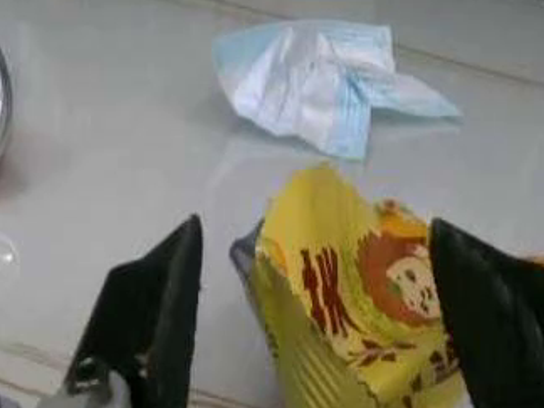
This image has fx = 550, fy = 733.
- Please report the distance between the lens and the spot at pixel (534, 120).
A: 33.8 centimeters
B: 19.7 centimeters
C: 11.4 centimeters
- A: 33.8 centimeters
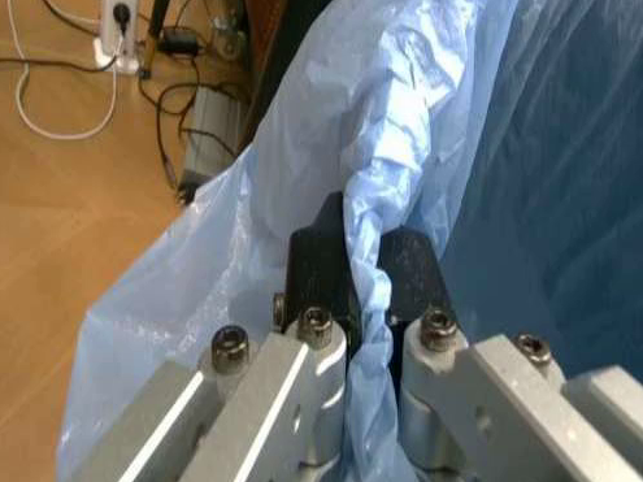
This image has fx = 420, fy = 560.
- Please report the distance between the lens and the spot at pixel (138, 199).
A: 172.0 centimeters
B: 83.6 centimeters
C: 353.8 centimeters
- B: 83.6 centimeters
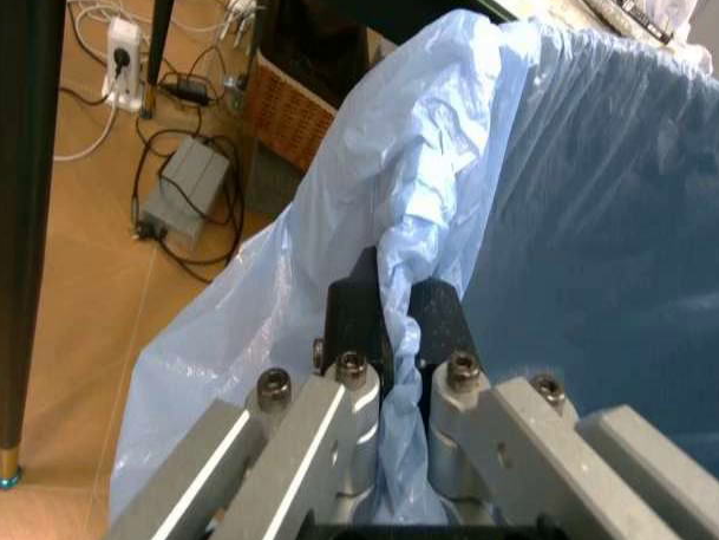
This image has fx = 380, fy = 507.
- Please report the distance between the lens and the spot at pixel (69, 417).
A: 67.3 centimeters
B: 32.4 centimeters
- A: 67.3 centimeters
